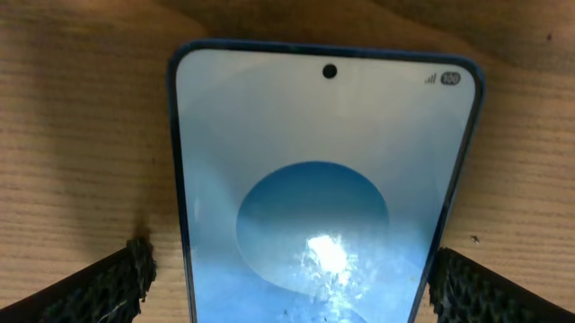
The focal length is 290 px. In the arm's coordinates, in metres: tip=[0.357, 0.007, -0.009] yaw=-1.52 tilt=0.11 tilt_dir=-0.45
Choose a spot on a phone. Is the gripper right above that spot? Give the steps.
Phone: pixel (322, 130)
Where the gripper would land: (287, 265)
Gap right in the image ≈ 0.008 m
Gap up in the image ≈ 0.047 m
Image right, in the arm's axes = (cos(yaw), sin(yaw)) = (cos(-1.52), sin(-1.52)) = (0.051, -0.999)
Image up, in the arm's axes = (-sin(yaw), cos(yaw)) = (0.999, 0.051)
Move = gap right × image right + gap up × image up = 0.008 × (0.051, -0.999) + 0.047 × (0.999, 0.051) = (0.047, -0.006) m
Target = tip + move = (0.357, 0.007) + (0.047, -0.006) = (0.404, 0.001) m
Distance to move = √(0.047² + (-0.006)²) = 0.047 m
Lined up (within 0.02 m)? 0.047 ≥ 0.02, so no
